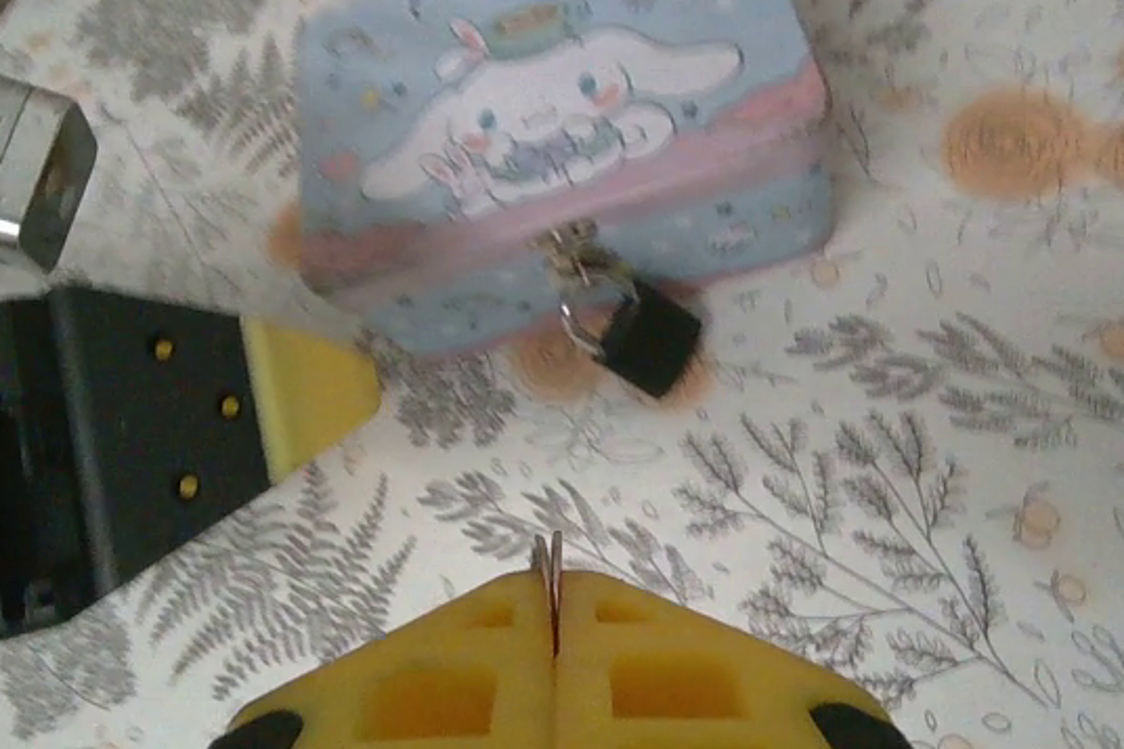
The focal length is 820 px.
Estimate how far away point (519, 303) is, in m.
0.290
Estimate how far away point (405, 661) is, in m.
0.071
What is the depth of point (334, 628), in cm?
29.4
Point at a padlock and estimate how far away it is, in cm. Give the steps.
Position in the image: (646, 345)
Endpoints: (578, 346), (637, 280)
Size in pixels = √((637 - 578)² + (346 - 280)²) = 89 px
Real size ≈ 3.1 cm
Depth = focal length × real size / size in pixels = 820 × 3.1 / 89 = 28.6 cm
